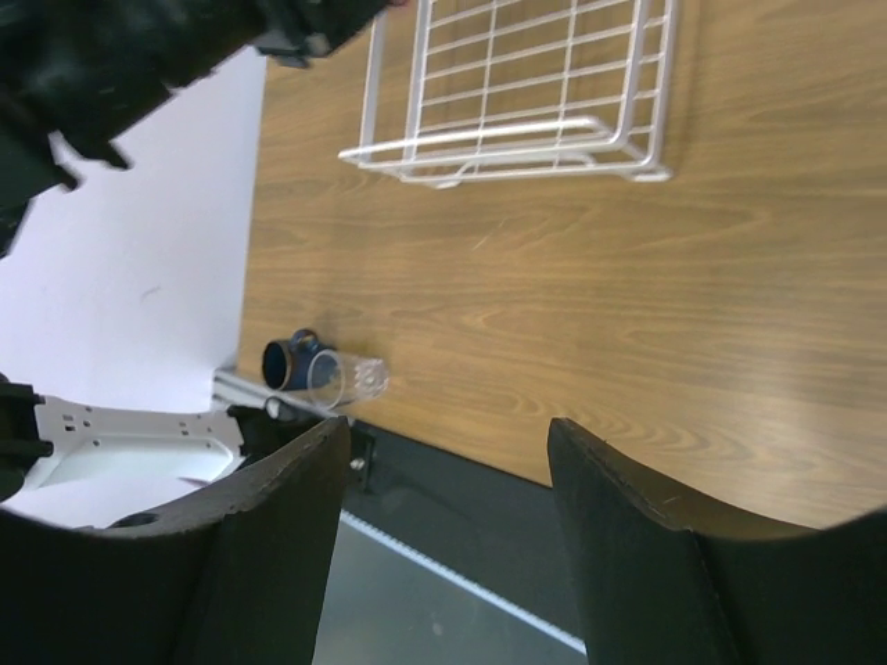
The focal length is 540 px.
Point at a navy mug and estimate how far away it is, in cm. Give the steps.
Pixel: (287, 359)
Edge pixels: (271, 387), (312, 331)
Size in pixels = √((312 − 271)² + (387 − 331)²) = 69 px
Actual size ≈ 8.5 cm
Depth = focal length × actual size ÷ size in pixels = 540 × 8.5 ÷ 69 = 66.5 cm
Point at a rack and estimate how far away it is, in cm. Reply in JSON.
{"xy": [528, 89], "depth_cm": 50.2}
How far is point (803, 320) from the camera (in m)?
0.367
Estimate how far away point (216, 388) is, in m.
0.894
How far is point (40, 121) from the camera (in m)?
0.239
